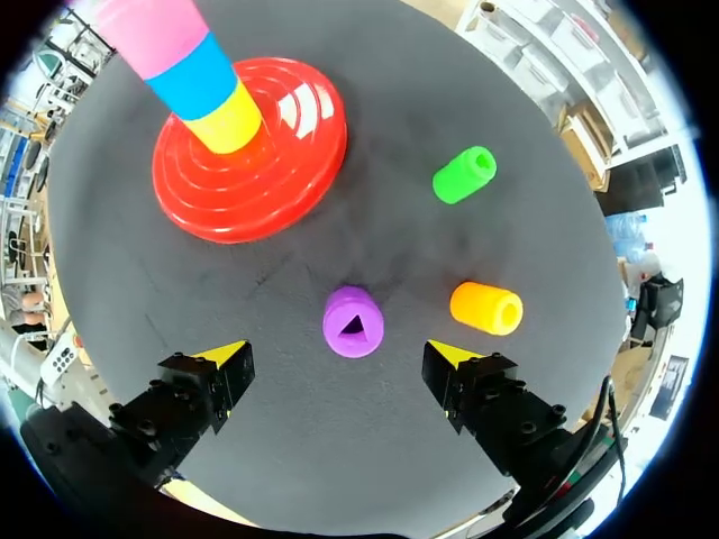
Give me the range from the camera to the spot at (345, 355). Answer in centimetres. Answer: 11.7
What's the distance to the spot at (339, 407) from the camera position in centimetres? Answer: 16.8
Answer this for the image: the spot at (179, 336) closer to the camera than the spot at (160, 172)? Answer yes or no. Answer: No.
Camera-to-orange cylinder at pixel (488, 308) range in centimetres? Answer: 12.6
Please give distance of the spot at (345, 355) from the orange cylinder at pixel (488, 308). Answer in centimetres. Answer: 9.0
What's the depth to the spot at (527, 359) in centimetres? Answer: 17.8
